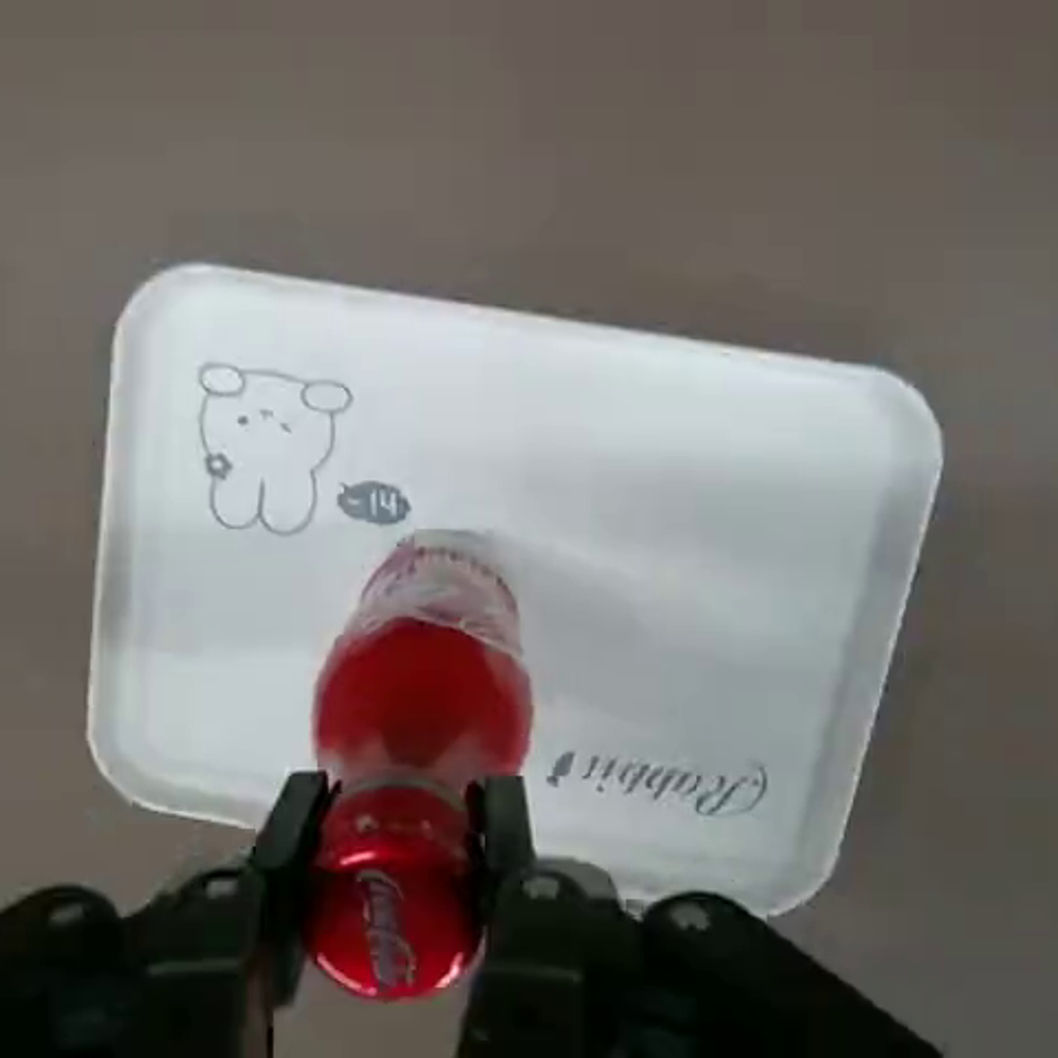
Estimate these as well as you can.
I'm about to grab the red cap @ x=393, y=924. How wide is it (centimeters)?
A gripper closing on the red cap @ x=393, y=924 needs an opening of about 2.3 cm.
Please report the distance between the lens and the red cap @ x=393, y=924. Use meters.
The range from the camera to the red cap @ x=393, y=924 is 0.125 m.
